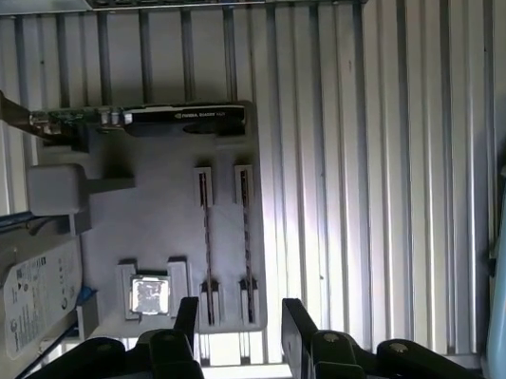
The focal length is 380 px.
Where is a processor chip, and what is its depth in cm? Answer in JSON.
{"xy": [149, 295], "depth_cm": 34.3}
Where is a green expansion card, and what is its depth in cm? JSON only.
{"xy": [149, 118], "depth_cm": 27.0}
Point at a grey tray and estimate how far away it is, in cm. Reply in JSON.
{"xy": [168, 208], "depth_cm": 34.8}
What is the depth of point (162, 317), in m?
0.348
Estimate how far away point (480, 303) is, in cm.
35.9
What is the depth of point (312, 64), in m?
0.342
